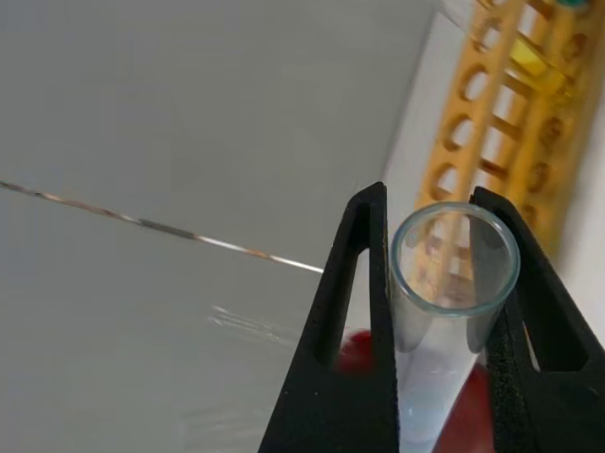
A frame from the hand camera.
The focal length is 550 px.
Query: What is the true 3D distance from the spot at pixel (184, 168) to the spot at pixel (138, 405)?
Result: 19 centimetres
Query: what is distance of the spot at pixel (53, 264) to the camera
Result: 41 centimetres
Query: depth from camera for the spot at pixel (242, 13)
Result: 44 centimetres
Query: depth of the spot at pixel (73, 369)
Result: 42 centimetres
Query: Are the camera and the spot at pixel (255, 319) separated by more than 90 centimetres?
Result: No
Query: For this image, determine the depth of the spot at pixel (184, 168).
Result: 44 centimetres
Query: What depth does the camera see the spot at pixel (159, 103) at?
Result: 42 centimetres
